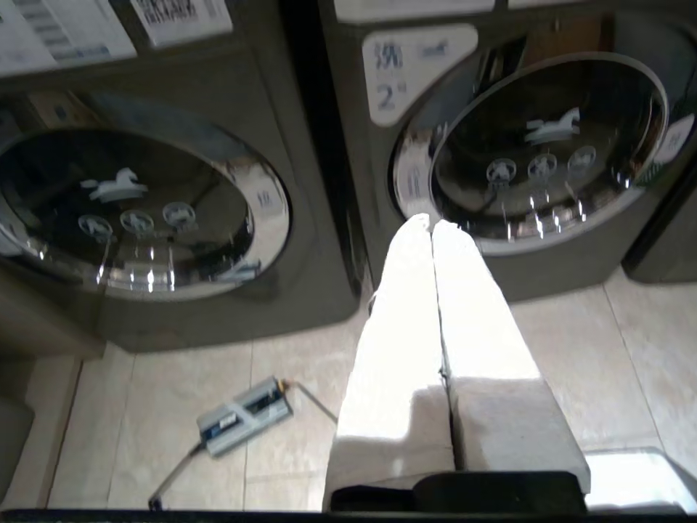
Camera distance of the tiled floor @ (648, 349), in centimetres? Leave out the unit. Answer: 116.5
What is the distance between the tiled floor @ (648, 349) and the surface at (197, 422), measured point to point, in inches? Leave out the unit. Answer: 46.6
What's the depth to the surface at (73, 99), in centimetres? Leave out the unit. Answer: 65.0
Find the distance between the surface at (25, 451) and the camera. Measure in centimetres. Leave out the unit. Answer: 122.9
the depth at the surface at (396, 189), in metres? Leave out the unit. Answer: 0.845
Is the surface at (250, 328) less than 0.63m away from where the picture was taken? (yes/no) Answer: No.
